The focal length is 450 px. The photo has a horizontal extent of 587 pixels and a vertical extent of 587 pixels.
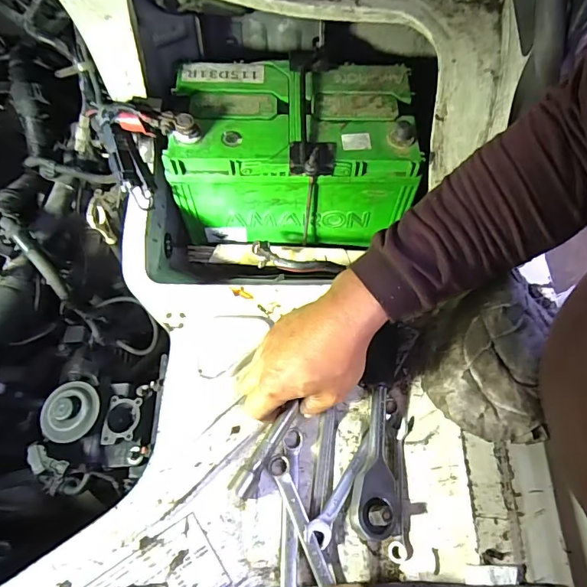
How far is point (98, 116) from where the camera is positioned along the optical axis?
1.724 feet

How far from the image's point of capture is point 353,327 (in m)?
0.364

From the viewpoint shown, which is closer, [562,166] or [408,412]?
[562,166]

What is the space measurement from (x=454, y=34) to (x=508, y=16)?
0.181 ft

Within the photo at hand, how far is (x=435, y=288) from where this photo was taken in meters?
0.357

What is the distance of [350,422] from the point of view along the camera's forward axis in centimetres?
44.4

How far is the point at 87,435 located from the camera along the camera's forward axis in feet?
1.583

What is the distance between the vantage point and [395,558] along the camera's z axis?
380 mm

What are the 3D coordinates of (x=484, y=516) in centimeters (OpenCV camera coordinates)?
(16.5, 19.3, 36.9)

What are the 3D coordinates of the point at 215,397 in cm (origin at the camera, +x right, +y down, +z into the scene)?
(-7.7, 10.5, 44.7)

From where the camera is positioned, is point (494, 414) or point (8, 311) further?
point (8, 311)

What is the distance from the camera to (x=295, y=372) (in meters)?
0.372

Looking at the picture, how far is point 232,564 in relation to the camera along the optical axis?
15.01 inches

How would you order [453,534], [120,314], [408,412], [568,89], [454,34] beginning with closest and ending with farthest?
[568,89]
[453,534]
[408,412]
[454,34]
[120,314]

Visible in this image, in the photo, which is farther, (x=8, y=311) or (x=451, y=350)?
(x=8, y=311)

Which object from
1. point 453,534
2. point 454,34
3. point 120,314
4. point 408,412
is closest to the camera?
point 453,534

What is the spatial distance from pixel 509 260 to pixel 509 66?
23.1 cm

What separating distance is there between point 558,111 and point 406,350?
0.844 ft

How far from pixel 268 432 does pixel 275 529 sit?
8.7cm

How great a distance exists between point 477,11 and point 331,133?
0.649 ft

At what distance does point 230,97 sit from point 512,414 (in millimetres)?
467

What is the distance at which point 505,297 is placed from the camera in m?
0.440

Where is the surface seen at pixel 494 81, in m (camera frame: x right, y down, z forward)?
(0.218, -0.226, 0.494)
